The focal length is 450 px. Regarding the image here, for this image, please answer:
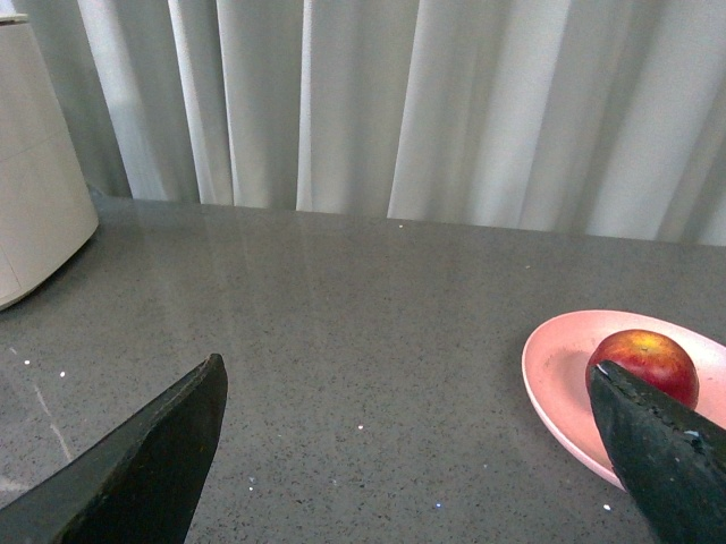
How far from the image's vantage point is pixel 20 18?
50.4 cm

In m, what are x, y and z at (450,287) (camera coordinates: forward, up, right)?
(0.572, -0.011, 0.112)

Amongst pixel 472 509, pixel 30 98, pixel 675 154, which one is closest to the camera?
pixel 472 509

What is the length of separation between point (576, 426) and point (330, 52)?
1.760 ft

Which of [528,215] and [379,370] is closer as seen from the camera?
[379,370]

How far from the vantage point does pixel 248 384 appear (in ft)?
1.405

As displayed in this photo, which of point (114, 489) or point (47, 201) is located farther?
point (47, 201)

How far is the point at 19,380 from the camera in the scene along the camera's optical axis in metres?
0.434

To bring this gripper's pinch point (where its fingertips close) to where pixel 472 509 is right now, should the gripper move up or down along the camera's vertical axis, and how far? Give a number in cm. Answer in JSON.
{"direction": "down", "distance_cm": 14.6}

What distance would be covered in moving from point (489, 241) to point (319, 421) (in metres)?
0.406

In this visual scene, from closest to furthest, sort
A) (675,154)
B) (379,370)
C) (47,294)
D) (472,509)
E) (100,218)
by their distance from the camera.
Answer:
(472,509) < (379,370) < (47,294) < (675,154) < (100,218)

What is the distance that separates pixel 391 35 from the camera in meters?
0.616

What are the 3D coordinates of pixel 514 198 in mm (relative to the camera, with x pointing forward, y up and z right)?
(690, 122, 232)

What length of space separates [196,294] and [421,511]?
37.4cm

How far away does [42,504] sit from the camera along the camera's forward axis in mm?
60

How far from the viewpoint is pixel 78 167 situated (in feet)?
2.069

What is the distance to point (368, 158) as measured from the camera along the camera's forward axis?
0.714 m

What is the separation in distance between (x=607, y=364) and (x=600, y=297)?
517 mm

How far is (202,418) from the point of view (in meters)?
0.088

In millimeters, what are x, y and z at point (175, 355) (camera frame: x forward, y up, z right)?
(465, -79, -193)

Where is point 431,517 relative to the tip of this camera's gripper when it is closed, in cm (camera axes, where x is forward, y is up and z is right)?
(21.9, -14.9, 4.1)

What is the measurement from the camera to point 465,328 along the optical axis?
503mm

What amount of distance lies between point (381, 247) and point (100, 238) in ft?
1.402

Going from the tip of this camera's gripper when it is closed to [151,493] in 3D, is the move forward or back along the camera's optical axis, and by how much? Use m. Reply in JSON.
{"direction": "back", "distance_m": 0.029}

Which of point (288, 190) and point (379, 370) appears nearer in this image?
point (379, 370)

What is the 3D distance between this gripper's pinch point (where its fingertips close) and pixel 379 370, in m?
0.352

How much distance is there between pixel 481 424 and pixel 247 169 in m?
0.536
